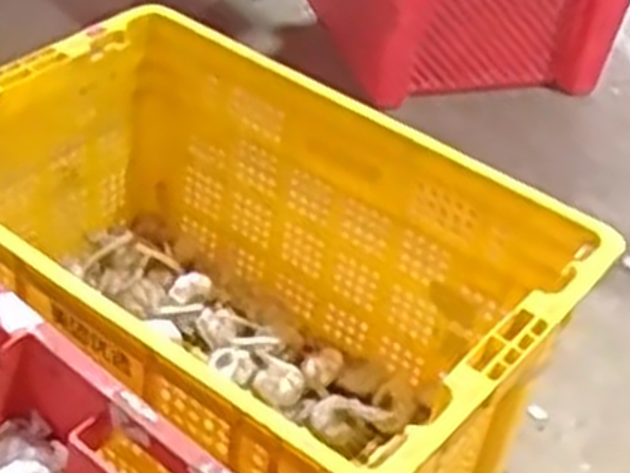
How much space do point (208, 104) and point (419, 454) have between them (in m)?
0.588

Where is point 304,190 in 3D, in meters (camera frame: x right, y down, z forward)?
(-0.012, -0.051, 1.287)

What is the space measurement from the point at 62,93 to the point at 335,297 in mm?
389

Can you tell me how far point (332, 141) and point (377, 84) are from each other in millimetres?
614

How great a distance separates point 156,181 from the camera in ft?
4.491

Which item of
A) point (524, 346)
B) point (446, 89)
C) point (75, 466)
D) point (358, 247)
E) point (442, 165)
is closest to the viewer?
point (75, 466)

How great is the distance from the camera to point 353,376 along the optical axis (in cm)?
126.9

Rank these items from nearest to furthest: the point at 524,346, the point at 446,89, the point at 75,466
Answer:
the point at 75,466, the point at 524,346, the point at 446,89

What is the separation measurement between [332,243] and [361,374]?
150 millimetres

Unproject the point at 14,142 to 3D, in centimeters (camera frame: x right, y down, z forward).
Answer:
(-31.2, -9.7, 116.9)

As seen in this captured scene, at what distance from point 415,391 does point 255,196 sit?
291mm

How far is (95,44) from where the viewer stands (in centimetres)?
121.7

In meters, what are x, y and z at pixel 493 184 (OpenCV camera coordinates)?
(0.170, -0.050, 1.107)

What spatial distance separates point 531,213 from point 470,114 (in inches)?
28.08

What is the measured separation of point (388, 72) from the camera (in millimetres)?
1767

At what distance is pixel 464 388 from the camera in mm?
870

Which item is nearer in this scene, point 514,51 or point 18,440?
point 18,440

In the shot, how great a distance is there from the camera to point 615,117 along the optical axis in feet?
6.091

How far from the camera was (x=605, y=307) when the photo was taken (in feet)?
4.909

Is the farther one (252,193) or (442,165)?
(252,193)

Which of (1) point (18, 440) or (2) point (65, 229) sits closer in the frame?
(1) point (18, 440)

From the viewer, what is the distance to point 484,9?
5.690ft

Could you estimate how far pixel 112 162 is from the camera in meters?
1.311
